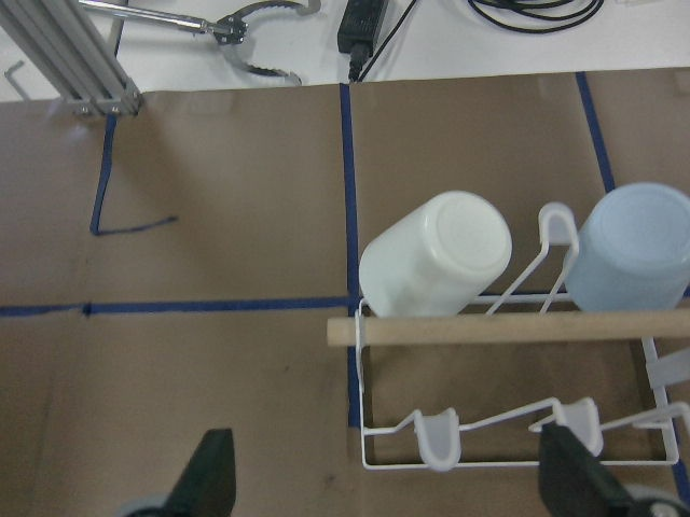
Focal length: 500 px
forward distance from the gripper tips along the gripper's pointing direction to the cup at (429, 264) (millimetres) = 117
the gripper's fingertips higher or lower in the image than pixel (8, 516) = higher
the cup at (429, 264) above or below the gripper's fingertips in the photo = above
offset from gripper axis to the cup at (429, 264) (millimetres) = 32 right and 42 up
